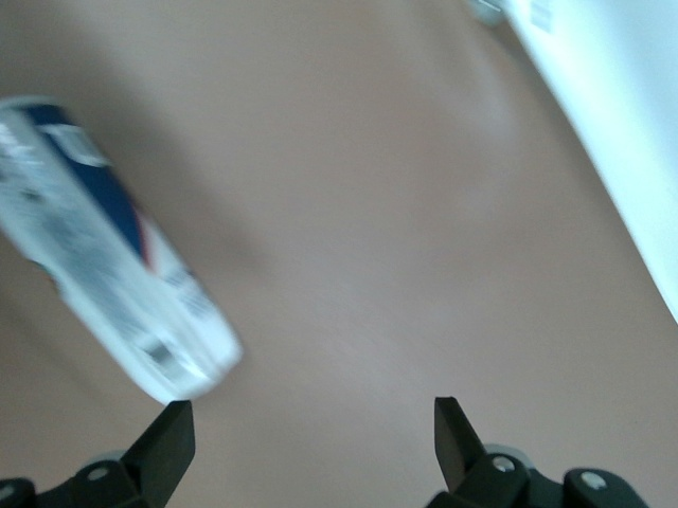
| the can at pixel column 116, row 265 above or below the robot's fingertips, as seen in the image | above |
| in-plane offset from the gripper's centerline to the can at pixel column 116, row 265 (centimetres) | 13.5 to the left, then 4.2 up |
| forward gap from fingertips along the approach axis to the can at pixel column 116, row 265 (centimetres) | 10.8 |
